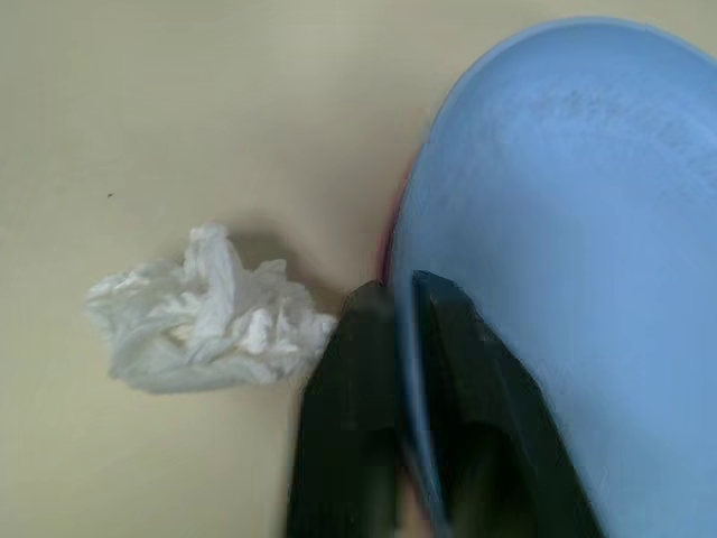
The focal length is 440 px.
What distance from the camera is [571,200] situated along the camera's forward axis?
0.464 ft

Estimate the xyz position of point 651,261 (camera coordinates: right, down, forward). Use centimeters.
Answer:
(9.8, -0.1, 14.6)

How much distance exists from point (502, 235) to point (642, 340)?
54 millimetres

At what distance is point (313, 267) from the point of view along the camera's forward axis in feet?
0.464

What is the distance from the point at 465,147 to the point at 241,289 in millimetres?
71

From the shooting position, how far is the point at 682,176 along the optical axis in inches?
6.36

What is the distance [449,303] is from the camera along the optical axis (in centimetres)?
7.7

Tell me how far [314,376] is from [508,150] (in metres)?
0.095

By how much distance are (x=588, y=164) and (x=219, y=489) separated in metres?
0.147

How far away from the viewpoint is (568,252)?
135 millimetres

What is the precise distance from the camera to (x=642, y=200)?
15.3 centimetres

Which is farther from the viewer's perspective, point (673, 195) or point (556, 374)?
point (673, 195)

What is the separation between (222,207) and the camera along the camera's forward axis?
141 millimetres

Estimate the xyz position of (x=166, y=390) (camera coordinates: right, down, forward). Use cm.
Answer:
(-3.8, 2.5, 8.9)

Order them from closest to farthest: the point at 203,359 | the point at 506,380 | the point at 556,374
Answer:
the point at 506,380
the point at 203,359
the point at 556,374

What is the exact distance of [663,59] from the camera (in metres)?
0.147

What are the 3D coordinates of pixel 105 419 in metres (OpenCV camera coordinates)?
(-0.063, 0.039, 0.111)

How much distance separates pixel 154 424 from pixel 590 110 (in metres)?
0.161

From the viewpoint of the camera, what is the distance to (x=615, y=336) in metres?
0.128

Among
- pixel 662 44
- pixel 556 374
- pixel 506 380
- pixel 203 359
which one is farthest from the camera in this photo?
pixel 662 44

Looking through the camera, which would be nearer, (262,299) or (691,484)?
(262,299)

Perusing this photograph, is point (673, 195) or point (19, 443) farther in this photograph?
point (673, 195)

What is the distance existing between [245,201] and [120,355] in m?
0.067
